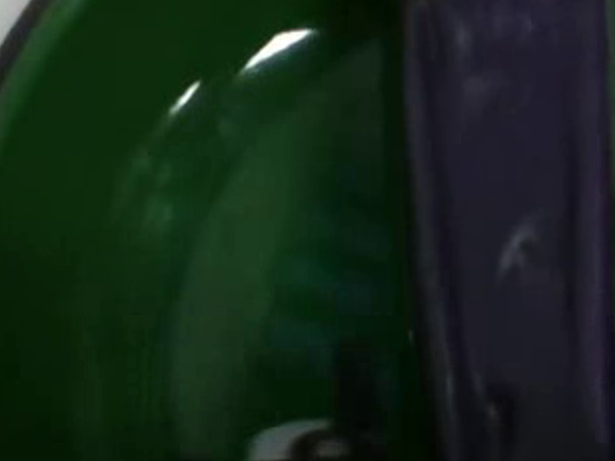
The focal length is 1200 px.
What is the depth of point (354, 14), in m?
0.232
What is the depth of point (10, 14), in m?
0.239
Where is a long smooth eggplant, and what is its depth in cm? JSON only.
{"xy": [508, 172], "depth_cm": 18.3}
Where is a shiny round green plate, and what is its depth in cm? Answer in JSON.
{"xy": [100, 274], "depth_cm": 21.7}
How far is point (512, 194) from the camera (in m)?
0.183
